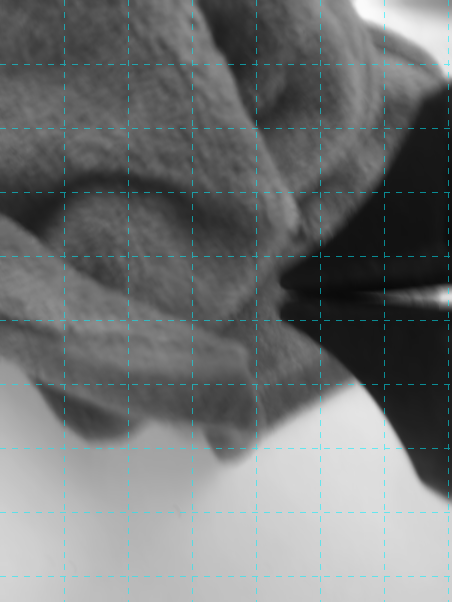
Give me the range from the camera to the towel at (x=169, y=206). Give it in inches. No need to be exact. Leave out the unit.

5

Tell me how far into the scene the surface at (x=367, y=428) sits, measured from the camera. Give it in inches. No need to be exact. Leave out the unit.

9

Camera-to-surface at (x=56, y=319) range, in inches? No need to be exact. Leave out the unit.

5

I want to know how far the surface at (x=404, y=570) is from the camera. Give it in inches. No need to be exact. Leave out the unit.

9

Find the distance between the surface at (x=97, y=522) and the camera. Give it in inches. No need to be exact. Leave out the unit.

9

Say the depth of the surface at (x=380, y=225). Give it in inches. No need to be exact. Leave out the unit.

3

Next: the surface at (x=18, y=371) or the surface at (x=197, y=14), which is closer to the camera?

surface at (x=197, y=14)

